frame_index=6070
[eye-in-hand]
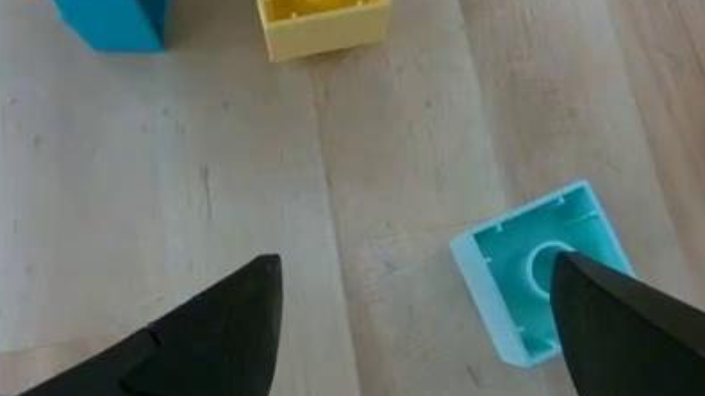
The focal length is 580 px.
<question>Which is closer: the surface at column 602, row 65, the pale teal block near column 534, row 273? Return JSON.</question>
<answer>{"estimate": "pale teal block near column 534, row 273"}</answer>
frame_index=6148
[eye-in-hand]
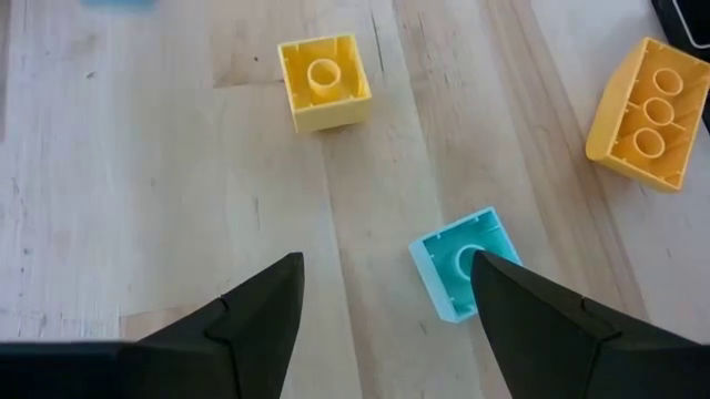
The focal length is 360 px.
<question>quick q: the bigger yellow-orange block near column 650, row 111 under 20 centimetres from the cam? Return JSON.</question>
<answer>{"estimate": true}</answer>
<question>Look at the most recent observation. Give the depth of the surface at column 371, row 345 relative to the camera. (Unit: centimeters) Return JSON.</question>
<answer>{"estimate_cm": 14.0}</answer>
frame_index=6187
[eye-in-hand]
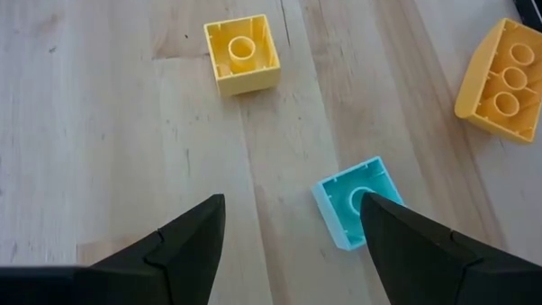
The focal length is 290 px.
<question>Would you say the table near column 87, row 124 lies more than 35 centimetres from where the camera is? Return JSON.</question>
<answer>{"estimate": false}</answer>
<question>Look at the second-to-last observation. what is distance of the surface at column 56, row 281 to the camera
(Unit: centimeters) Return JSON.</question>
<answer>{"estimate_cm": 13.7}</answer>
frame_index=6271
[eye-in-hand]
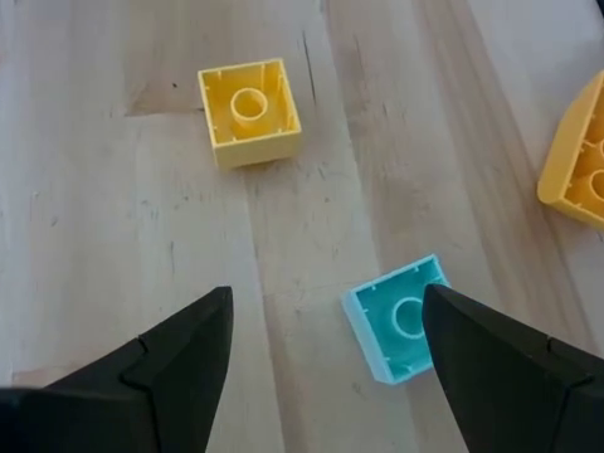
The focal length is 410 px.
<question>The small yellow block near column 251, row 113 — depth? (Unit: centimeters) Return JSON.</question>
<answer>{"estimate_cm": 15.0}</answer>
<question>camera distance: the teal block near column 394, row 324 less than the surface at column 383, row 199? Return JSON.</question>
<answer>{"estimate": true}</answer>
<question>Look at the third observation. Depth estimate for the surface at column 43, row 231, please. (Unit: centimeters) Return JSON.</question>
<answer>{"estimate_cm": 13.5}</answer>
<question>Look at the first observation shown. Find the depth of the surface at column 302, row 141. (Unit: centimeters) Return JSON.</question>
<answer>{"estimate_cm": 15.4}</answer>
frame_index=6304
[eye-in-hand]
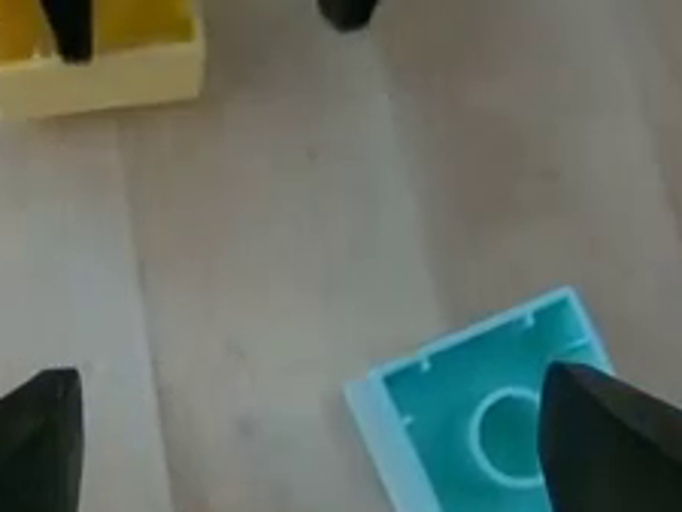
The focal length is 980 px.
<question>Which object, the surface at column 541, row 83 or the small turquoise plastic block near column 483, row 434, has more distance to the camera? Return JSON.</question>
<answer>{"estimate": "surface at column 541, row 83"}</answer>
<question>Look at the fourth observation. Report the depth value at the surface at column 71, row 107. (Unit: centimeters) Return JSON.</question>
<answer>{"estimate_cm": 16.2}</answer>
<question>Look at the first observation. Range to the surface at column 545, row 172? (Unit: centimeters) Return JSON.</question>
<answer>{"estimate_cm": 15.5}</answer>
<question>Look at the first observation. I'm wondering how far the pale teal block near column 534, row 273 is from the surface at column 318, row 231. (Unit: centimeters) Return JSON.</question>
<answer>{"estimate_cm": 5.4}</answer>
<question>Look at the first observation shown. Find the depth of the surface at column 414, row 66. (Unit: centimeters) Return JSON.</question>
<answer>{"estimate_cm": 15.9}</answer>
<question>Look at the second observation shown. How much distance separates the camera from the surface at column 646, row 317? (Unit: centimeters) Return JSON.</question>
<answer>{"estimate_cm": 15.0}</answer>
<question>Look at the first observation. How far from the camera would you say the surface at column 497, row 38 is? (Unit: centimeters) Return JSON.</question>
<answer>{"estimate_cm": 16.2}</answer>
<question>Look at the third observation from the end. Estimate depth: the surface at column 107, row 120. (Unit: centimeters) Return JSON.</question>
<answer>{"estimate_cm": 15.1}</answer>
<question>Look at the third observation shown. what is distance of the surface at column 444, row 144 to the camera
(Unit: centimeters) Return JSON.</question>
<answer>{"estimate_cm": 16.2}</answer>
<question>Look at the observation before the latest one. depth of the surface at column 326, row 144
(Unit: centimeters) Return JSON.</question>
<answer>{"estimate_cm": 16.9}</answer>
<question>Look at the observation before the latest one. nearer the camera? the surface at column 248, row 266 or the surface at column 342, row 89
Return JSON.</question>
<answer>{"estimate": "surface at column 248, row 266"}</answer>
